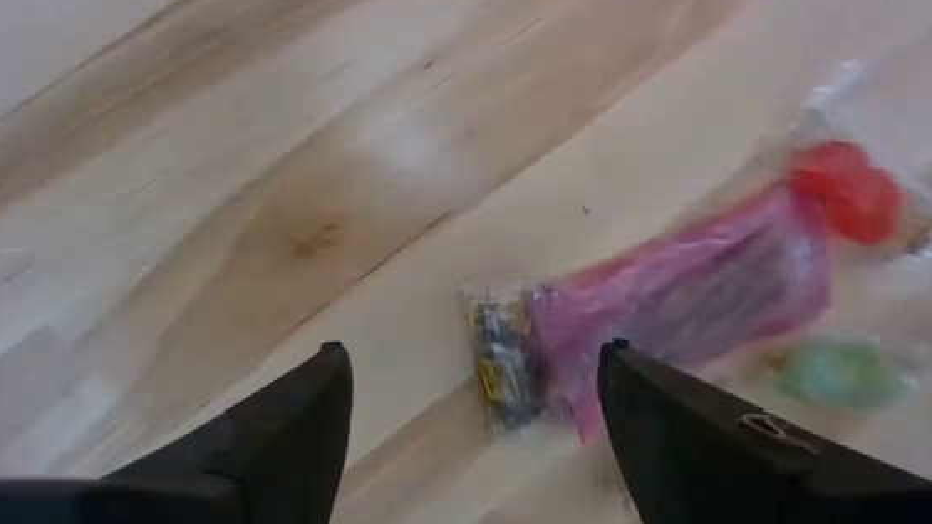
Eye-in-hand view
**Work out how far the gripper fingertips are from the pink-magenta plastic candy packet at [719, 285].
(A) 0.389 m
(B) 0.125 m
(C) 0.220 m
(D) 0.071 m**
B

